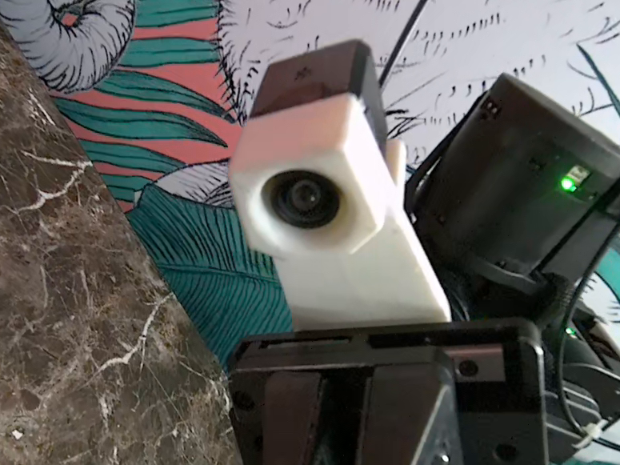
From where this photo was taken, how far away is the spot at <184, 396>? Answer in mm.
551
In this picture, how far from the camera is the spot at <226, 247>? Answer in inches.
28.0
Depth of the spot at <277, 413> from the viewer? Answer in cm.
15.7
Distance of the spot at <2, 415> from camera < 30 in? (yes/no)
yes
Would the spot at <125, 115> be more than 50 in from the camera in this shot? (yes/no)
no
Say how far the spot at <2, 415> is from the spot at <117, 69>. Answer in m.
0.470
